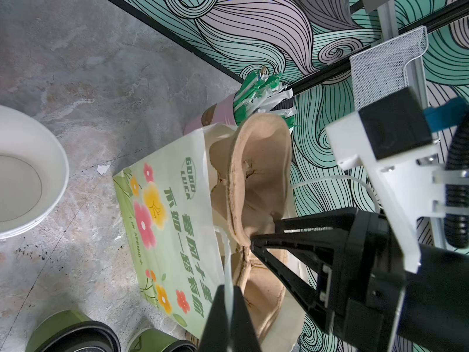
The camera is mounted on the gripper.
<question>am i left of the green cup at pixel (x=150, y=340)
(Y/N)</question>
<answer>N</answer>
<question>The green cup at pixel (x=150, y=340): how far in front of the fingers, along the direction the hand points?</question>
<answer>around 10.9 cm</answer>
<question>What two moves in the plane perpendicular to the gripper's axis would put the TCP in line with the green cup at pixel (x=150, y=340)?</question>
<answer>11.3 cm to the left, 25.4 cm down</answer>
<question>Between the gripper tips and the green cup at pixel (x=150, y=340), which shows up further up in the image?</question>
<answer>the gripper tips</answer>
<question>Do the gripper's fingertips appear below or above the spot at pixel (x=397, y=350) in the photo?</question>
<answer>above</answer>
